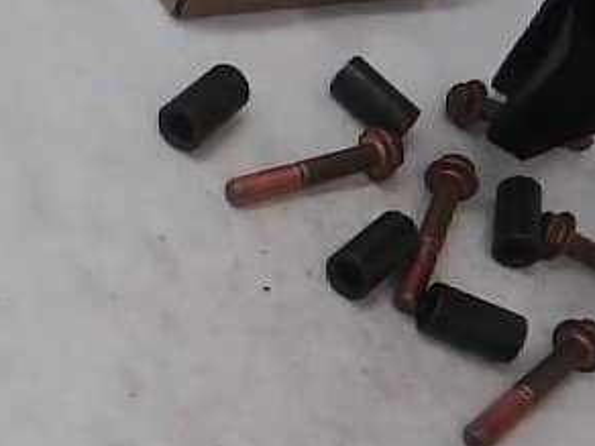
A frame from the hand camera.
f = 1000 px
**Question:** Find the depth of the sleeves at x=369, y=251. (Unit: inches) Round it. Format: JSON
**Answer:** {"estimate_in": 13}

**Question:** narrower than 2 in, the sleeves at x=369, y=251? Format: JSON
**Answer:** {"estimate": true}

